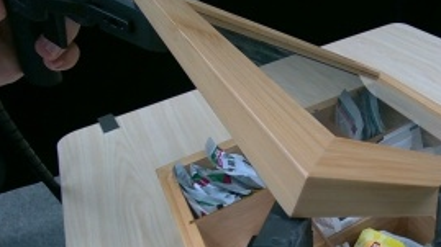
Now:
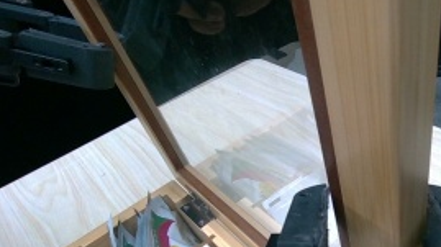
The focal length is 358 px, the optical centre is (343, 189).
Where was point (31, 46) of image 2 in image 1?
moved
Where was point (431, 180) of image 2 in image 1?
out of view
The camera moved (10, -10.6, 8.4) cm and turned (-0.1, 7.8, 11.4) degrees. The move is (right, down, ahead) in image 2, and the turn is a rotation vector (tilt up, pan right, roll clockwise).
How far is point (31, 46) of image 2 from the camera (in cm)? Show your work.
Match in image 1: it moved, so can't triangulate
Estimated depth ~ 18.2 cm
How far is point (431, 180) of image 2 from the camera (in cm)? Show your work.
Match in image 1: out of view, so can't triangulate
Estimated depth ~ 36.0 cm
